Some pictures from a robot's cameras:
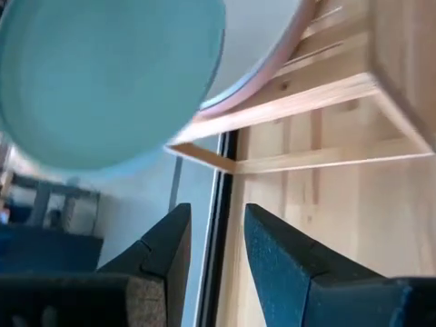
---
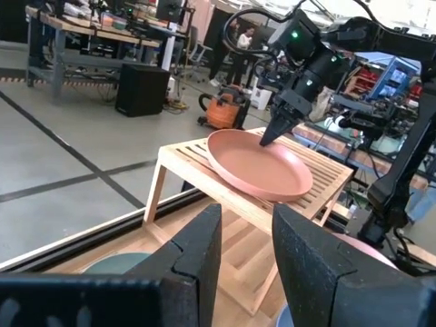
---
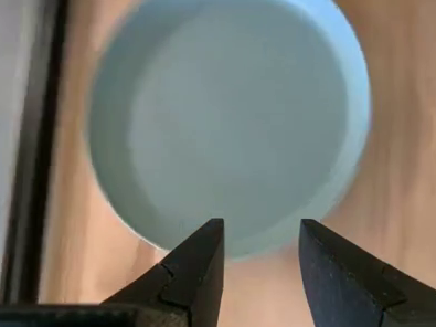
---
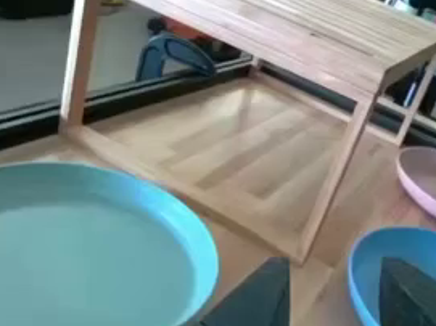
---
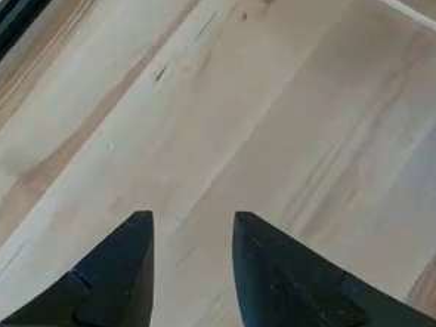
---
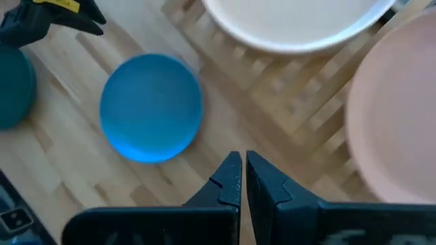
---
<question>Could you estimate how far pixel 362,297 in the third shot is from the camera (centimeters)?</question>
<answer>6.4</answer>
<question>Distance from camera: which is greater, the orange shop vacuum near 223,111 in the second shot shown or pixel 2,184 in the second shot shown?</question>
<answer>orange shop vacuum near 223,111 in the second shot shown</answer>
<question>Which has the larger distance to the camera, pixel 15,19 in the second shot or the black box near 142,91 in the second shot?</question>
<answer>pixel 15,19 in the second shot</answer>
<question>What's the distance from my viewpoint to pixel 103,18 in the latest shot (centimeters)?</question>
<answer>33.9</answer>
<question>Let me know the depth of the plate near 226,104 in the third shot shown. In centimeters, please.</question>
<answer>24.0</answer>
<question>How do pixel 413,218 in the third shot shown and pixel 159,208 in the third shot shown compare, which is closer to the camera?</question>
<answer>pixel 413,218 in the third shot shown</answer>
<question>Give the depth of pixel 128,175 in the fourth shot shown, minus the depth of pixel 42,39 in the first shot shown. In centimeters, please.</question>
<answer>19.1</answer>
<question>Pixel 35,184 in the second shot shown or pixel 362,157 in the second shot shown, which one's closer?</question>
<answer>pixel 362,157 in the second shot shown</answer>
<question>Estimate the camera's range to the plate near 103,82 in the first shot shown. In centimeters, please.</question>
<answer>21.5</answer>
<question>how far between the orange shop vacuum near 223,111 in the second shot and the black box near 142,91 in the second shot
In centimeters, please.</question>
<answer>99.8</answer>
